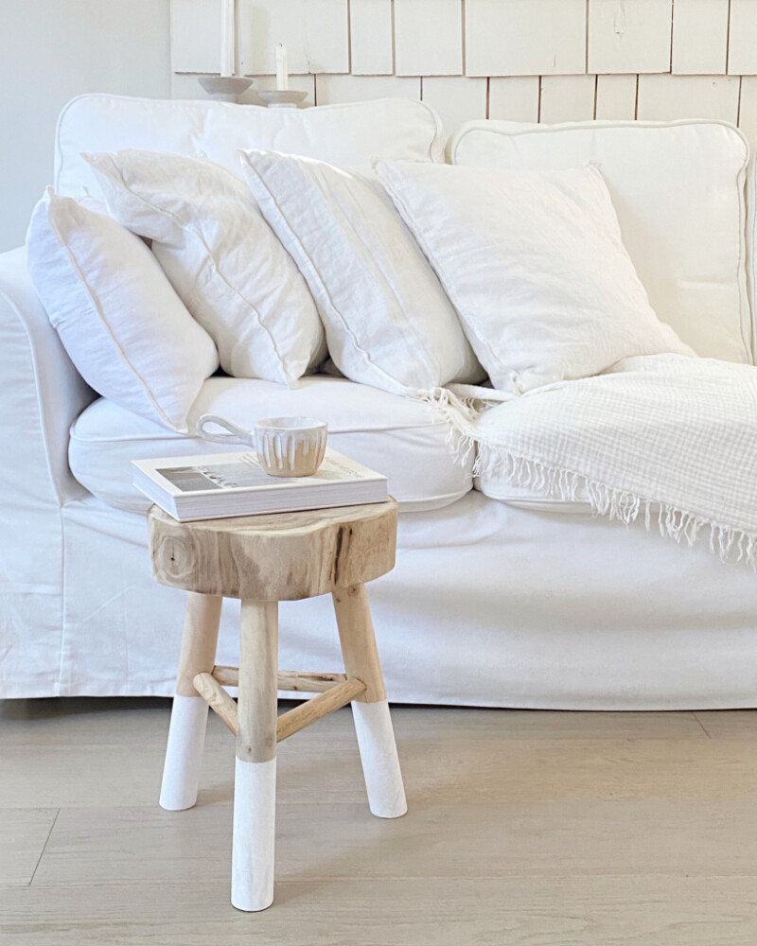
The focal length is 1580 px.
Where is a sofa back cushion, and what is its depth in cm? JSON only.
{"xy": [242, 131], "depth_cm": 273.9}
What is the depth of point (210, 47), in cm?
294.9
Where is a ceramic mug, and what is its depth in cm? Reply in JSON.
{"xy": [275, 442], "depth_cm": 183.4}
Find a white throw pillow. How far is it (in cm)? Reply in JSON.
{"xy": [530, 270], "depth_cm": 241.5}
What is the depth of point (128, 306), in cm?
214.8
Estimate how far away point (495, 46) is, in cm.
298.8
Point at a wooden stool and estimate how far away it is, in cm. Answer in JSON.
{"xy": [254, 721], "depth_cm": 180.8}
